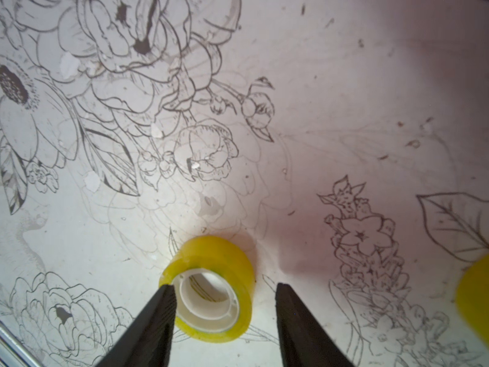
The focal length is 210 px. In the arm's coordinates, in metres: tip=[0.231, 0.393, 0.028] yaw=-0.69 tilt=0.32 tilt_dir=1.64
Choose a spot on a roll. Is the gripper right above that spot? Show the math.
Roll: pixel (208, 272)
Where the gripper would land: (227, 293)
Error right in the image ≈ -0.009 m
Error up in the image ≈ 0.009 m
Image right, in the arm's axes = (cos(yaw), sin(yaw)) = (cos(-0.69), sin(-0.69)) = (0.771, -0.637)
Image up, in the arm's axes = (-sin(yaw), cos(yaw)) = (0.637, 0.771)
Move = error right × image right + error up × image up = -0.009 × (0.771, -0.637) + 0.009 × (0.637, 0.771) = (-0.001, 0.013) m
Goal = tip + move = (0.231, 0.393) + (-0.001, 0.013) = (0.230, 0.406) m
Distance to move = √((-0.001)² + 0.013²) = 0.013 m
Lined up (within 0.02 m)? 0.013 < 0.02, so yes
